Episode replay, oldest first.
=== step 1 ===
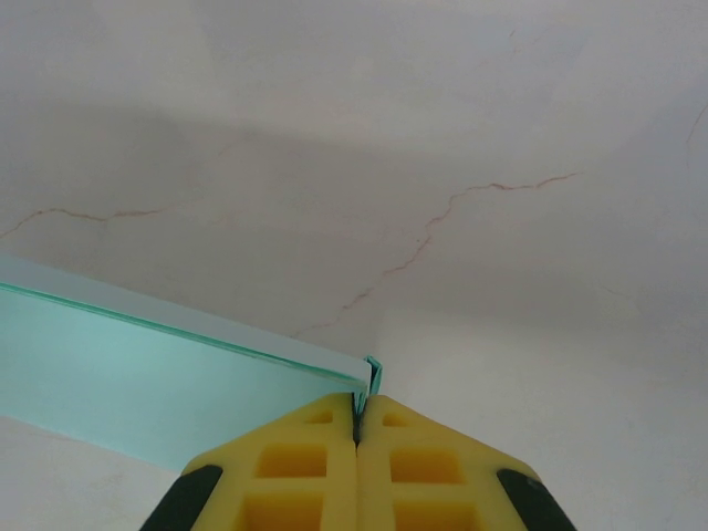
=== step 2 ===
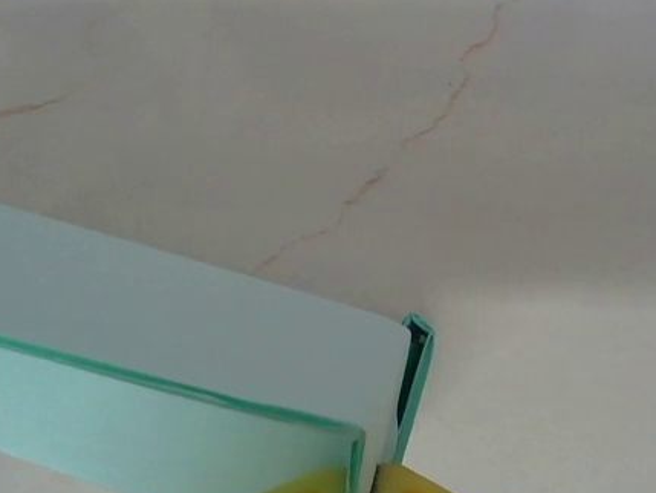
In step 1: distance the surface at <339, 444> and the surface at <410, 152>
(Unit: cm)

20.5cm.

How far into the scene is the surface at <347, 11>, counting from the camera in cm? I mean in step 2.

21.8cm.

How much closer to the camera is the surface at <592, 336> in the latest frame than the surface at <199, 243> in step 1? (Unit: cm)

5.0cm.

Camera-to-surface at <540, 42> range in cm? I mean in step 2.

20.5cm.

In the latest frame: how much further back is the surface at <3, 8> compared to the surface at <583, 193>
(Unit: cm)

4.8cm.

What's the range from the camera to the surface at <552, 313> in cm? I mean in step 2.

18.9cm.

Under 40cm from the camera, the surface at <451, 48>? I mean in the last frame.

Yes.

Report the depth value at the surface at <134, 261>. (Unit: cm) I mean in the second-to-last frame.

23.4cm.

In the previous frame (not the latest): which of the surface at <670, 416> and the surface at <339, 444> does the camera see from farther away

The surface at <670, 416>.

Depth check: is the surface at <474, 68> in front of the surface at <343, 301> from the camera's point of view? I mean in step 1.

No.

